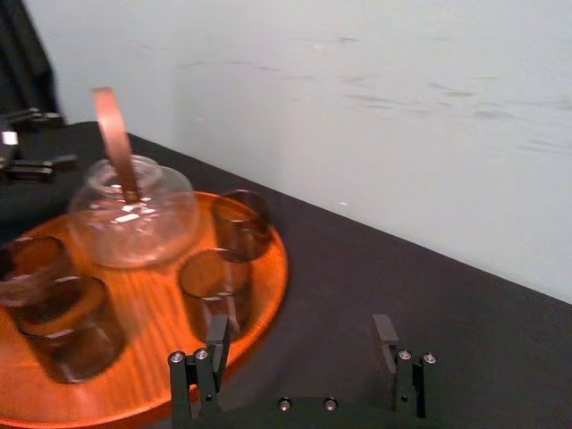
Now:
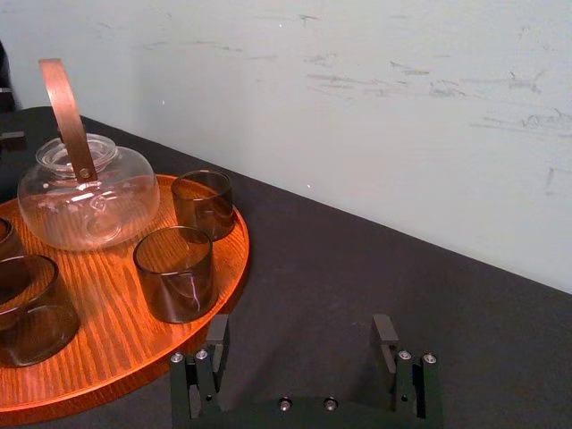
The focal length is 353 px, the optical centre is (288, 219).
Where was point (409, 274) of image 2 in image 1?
[449, 299]
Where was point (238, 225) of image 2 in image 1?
[275, 244]
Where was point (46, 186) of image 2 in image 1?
[94, 207]
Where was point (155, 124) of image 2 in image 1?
[192, 140]
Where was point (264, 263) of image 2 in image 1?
[301, 284]
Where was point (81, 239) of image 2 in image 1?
[126, 257]
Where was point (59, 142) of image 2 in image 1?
[107, 164]
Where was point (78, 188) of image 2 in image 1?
[124, 208]
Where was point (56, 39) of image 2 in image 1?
[101, 59]
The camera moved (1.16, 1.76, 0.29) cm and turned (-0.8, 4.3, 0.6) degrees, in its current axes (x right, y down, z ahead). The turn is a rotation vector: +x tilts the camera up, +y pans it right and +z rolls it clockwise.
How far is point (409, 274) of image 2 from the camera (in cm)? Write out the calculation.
Match in image 1: (449, 299)
Lens distortion: small
With the camera's turn undone = (449, 299) rotated by (0.8, -4.3, -0.6) degrees = (418, 290)
Parallax in y = 290 - 274 = 16 px
Pixels from centre = 290 - 219 = 71 px
Depth = (focal length * move down - pixels from centre * move ahead) / parallax = (353 * 1.76 - 71 * 0.29) / 16 = (621.28 - 20.59) / 16 = 600.69 / 16 = 37.5 cm
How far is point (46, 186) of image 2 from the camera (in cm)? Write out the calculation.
Match in image 1: (94, 207)
Lens distortion: small
With the camera's turn undone = (94, 207) rotated by (0.8, -4.3, -0.6) degrees = (58, 204)
Parallax in y = 204 - 186 = 18 px
Pixels from centre = 204 - 219 = -15 px
Depth = (focal length * move down - pixels from centre * move ahead) / parallax = (353 * 1.76 - (-15) * 0.29) / 18 = (621.28 - (-4.35)) / 18 = 625.63 / 18 = 34.8 cm
